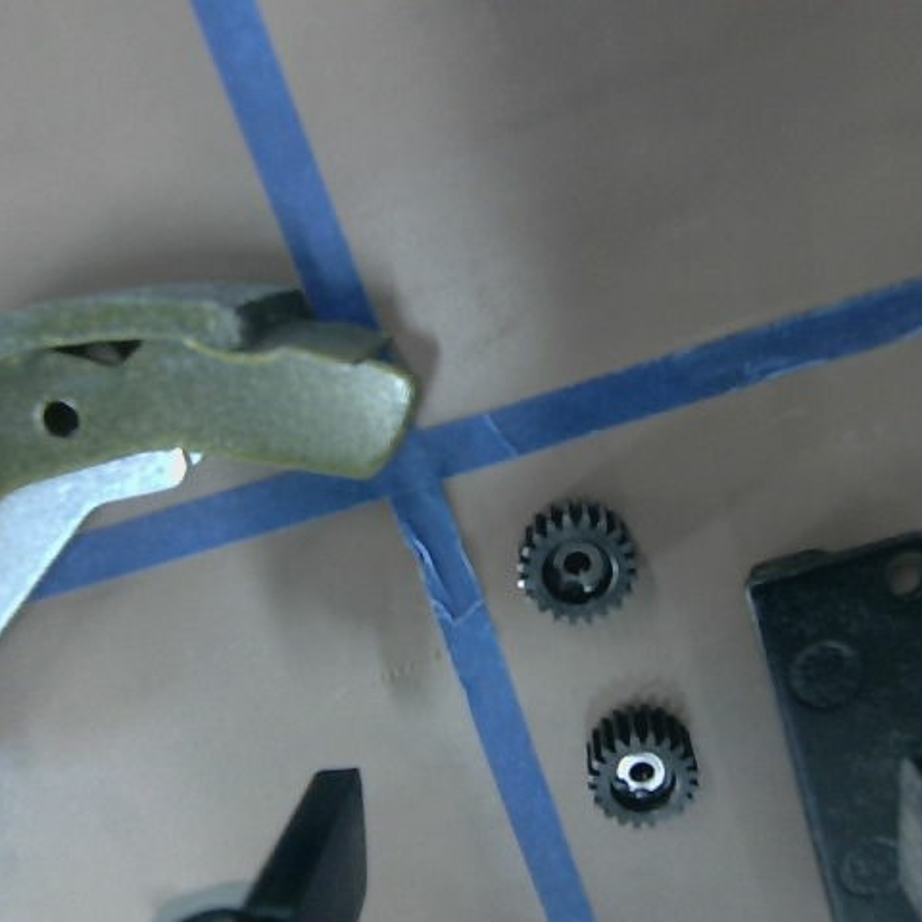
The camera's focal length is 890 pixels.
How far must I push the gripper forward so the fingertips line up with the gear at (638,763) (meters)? About 0.016 meters along the axis.
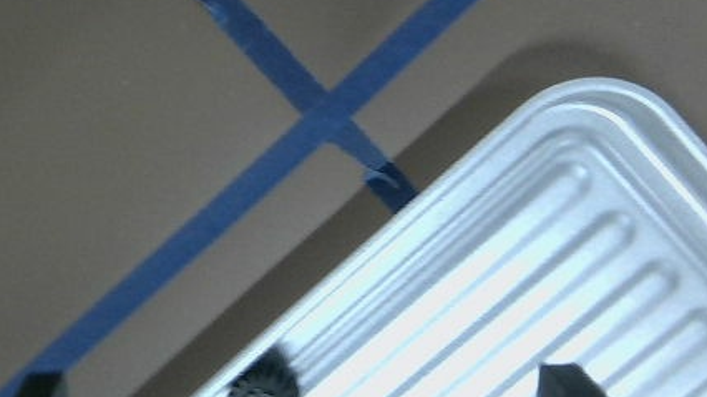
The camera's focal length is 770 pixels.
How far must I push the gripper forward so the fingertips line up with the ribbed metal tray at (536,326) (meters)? About 0.065 meters along the axis.
